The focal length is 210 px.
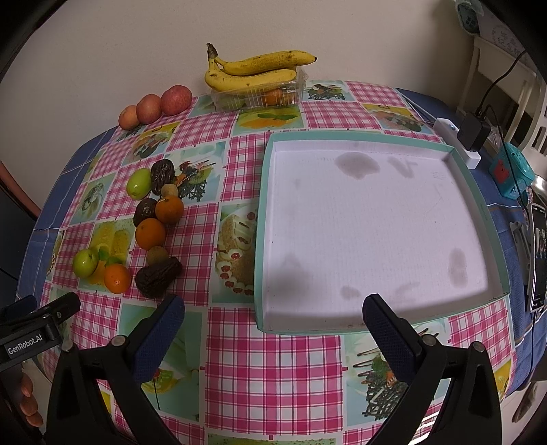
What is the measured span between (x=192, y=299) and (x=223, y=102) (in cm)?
33.7

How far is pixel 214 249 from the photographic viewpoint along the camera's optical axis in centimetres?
21.8

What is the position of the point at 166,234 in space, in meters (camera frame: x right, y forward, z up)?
(-0.130, 0.235, 0.001)

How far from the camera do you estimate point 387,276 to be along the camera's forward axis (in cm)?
17.7

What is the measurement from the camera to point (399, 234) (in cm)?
19.5

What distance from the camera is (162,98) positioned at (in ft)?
1.194

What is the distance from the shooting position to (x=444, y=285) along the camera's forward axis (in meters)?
0.161

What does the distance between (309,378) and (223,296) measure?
110 millimetres

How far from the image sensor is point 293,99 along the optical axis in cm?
32.7

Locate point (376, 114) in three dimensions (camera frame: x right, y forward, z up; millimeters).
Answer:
(189, 301, 218)

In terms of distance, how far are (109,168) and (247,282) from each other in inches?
15.90

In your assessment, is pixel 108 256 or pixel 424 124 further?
pixel 424 124

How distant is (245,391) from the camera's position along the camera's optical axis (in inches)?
5.71

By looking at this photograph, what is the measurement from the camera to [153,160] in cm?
31.1

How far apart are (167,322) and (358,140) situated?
0.284m

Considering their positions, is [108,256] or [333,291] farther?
[108,256]

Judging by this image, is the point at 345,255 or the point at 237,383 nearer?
the point at 237,383

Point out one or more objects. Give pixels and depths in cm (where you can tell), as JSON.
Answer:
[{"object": "clear box", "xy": [260, 96]}, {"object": "tray", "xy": [260, 240], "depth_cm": 18.5}]
